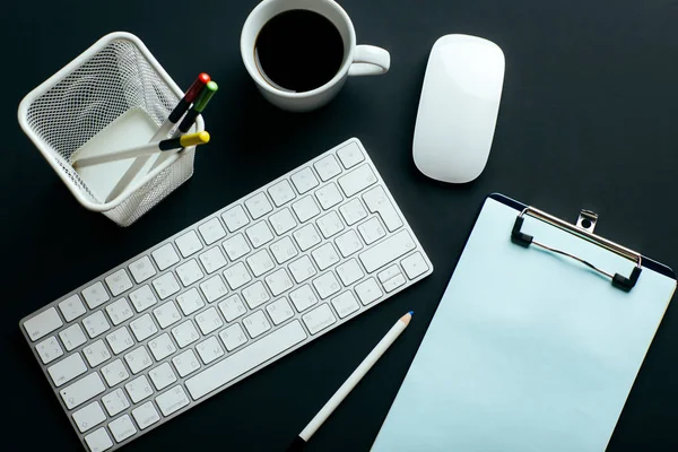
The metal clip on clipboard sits 30.9 in from the camera.
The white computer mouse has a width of 2.3 in.
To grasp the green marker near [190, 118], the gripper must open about 0.3 in.
